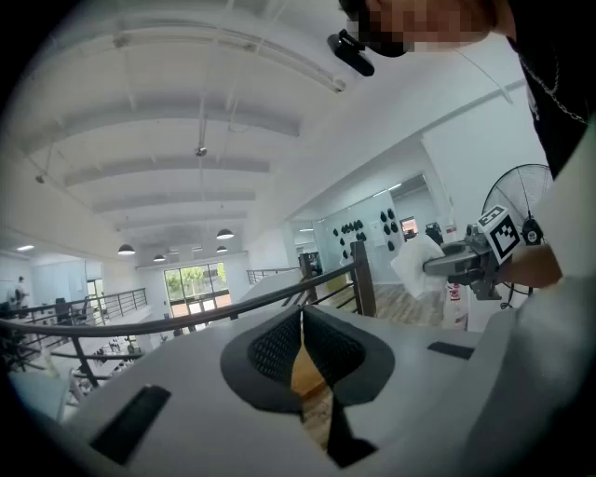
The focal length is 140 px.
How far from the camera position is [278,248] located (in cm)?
411.6

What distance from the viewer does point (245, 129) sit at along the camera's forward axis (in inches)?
76.59

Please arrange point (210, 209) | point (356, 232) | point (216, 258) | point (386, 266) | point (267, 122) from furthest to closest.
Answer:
point (216, 258) → point (210, 209) → point (356, 232) → point (386, 266) → point (267, 122)

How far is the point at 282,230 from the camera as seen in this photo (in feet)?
12.853

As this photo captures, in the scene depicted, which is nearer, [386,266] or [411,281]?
[411,281]

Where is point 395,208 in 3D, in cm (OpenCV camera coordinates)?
(225.0, -68.2, 286.4)

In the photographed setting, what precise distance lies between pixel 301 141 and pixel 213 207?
3720mm

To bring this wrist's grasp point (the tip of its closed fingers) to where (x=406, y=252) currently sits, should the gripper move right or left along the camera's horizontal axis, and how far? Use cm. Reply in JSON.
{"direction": "right", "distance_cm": 20.4}

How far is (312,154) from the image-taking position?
2.241m

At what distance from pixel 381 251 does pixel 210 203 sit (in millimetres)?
5273

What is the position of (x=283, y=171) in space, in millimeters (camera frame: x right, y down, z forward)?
(-344, -1511, 3051)

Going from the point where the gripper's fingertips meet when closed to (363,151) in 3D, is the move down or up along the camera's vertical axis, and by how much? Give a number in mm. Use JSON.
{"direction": "up", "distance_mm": 1145}

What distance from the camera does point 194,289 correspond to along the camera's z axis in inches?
227.76

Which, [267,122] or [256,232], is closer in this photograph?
[267,122]

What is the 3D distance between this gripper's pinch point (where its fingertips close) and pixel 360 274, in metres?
1.807

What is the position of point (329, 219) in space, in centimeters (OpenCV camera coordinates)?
(100.3, -59.3, 451.6)

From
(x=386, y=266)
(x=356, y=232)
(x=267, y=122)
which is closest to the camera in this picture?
(x=267, y=122)

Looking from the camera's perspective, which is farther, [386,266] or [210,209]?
[210,209]

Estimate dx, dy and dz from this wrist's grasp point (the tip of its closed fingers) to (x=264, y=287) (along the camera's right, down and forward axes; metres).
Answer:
(-0.604, 0.835, 2.274)

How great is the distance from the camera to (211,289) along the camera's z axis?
6.204 metres

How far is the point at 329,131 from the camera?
1866mm

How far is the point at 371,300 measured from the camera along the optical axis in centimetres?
168.9

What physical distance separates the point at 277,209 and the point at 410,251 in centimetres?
344.7

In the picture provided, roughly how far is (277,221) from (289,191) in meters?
0.886

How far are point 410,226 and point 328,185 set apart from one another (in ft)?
16.800

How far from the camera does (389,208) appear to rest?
294.2cm

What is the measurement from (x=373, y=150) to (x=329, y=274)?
1.544m
